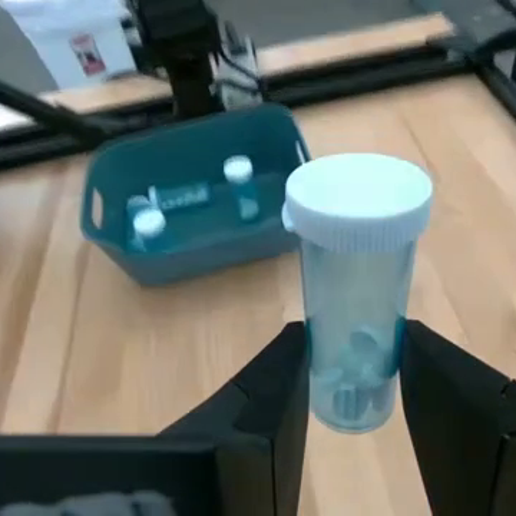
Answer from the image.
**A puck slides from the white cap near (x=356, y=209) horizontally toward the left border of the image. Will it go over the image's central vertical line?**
yes

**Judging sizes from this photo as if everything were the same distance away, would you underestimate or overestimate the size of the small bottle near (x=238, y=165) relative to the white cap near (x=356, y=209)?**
underestimate

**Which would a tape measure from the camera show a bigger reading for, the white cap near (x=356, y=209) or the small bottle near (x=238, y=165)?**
the small bottle

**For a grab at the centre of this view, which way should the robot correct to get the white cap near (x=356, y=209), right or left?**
right

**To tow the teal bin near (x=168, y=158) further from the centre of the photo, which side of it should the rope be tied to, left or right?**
left

